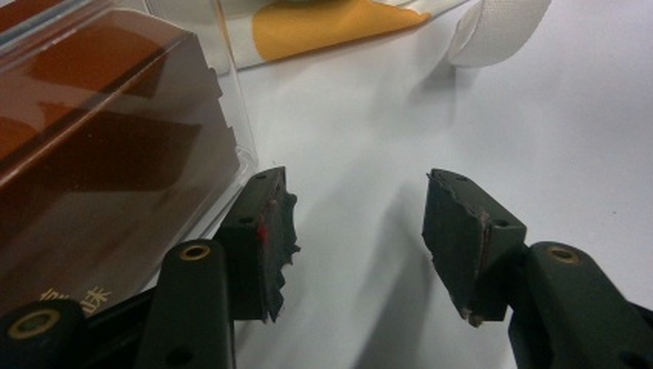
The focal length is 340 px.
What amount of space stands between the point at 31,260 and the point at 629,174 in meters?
0.19

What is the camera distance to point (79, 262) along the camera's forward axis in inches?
2.98

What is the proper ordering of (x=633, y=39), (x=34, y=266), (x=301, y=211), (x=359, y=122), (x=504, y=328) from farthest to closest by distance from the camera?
(x=633, y=39), (x=359, y=122), (x=301, y=211), (x=504, y=328), (x=34, y=266)

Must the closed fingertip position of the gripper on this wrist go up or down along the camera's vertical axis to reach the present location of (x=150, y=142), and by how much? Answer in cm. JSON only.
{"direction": "up", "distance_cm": 1.8}

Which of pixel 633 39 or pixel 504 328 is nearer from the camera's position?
pixel 504 328

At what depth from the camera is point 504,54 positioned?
125 mm

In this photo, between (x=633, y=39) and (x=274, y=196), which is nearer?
(x=274, y=196)

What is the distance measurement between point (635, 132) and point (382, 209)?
0.12 m

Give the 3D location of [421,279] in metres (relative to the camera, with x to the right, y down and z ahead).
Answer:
(0.031, 0.031, 0.110)

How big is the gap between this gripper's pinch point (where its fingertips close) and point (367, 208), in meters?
0.01

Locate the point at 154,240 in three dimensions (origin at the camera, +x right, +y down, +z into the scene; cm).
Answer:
(-5.0, 1.6, 9.6)

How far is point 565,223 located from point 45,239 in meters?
0.15

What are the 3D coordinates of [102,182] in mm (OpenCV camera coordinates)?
(-49, -1, 73)

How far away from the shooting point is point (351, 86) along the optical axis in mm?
158

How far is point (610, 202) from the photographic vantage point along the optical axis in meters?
0.13

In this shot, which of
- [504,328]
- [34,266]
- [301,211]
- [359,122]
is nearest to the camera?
[34,266]

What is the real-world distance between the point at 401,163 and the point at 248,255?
0.09 metres

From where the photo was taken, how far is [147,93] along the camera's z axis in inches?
2.90

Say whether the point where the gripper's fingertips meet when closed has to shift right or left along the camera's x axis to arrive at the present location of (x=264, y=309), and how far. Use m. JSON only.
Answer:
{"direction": "left", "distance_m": 0.022}

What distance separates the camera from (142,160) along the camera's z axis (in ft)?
0.26

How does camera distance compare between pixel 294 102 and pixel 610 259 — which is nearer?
pixel 610 259

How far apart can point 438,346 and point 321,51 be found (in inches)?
5.59

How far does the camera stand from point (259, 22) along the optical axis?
14.7 centimetres

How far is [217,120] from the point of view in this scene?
0.10 m

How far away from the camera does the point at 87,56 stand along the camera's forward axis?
71 mm

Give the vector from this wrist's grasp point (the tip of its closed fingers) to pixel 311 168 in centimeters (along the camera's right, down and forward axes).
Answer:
(-1.5, -1.4, 1.9)

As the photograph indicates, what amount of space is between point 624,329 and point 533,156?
4.14 inches
